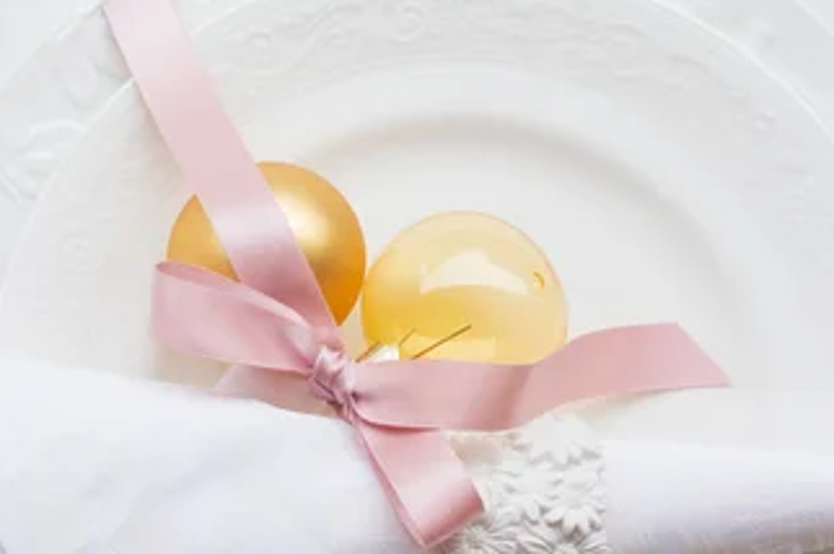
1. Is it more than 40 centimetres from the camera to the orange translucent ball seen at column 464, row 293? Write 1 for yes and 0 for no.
1
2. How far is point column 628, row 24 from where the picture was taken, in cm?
71.6 centimetres.
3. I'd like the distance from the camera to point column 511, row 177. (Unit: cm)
72.6 centimetres.
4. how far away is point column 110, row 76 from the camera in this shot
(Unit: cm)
71.0 centimetres.
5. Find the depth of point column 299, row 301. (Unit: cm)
68.2 centimetres.
